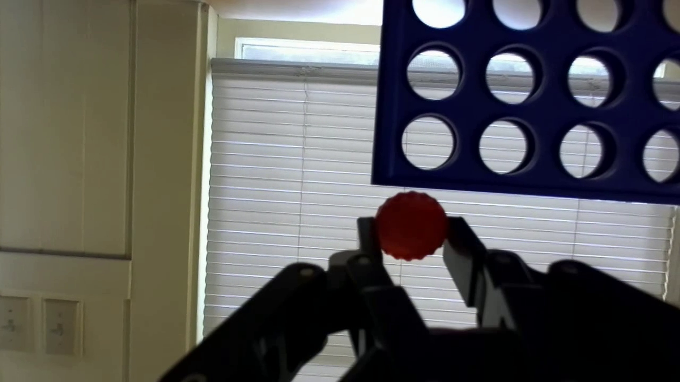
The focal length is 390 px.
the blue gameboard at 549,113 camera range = 177 mm
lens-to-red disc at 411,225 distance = 154 mm
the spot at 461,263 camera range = 146 mm
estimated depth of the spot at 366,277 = 117 mm
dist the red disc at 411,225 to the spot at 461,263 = 23 mm
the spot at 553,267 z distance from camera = 121 mm
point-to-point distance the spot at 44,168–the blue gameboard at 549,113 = 898 mm
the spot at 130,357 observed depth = 792 mm
